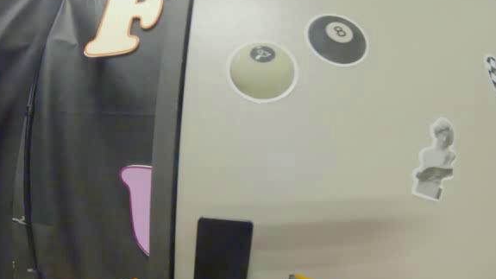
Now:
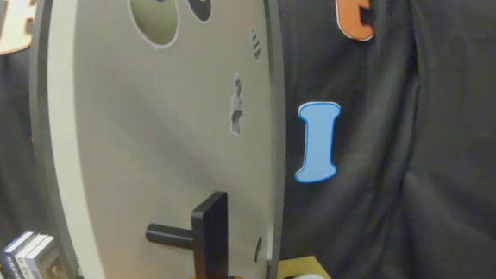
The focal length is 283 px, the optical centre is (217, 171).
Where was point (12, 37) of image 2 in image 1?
[111, 38]
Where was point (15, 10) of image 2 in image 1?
[117, 7]
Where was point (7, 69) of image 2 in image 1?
[100, 78]
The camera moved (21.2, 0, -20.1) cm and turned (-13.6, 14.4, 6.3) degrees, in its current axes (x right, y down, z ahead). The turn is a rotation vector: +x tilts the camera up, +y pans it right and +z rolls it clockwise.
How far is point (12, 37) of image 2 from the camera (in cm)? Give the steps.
Match in image 1: (111, 38)
Lens distortion: too large to triangulate
Estimated depth ≈ 67.6 cm
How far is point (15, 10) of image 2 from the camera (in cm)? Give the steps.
Match in image 1: (117, 7)
Lens distortion: too large to triangulate
Estimated depth ≈ 64.0 cm
